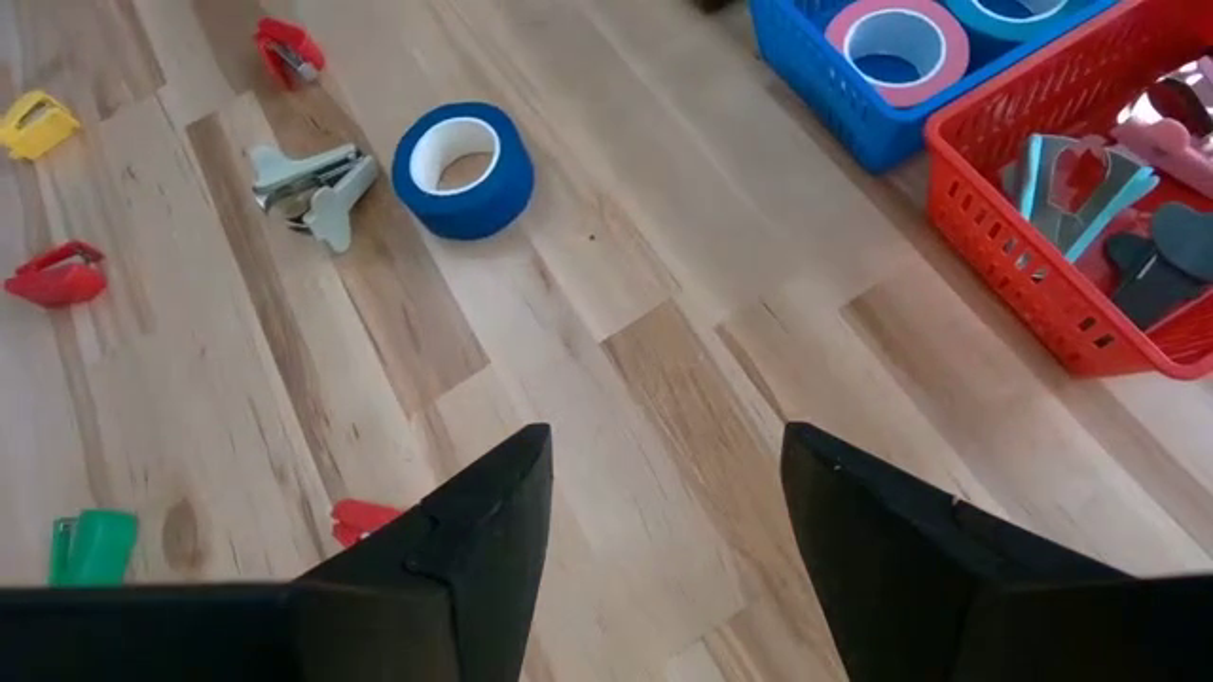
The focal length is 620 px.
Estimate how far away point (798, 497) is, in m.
0.10
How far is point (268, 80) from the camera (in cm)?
35.0
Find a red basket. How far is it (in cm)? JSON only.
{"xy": [1064, 93], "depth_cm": 23.8}
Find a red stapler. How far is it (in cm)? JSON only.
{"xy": [52, 283], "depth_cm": 30.4}
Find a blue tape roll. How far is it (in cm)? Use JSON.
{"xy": [469, 211], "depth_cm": 27.3}
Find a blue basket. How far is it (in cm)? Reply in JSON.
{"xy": [878, 129], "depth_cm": 23.6}
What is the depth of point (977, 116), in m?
0.22
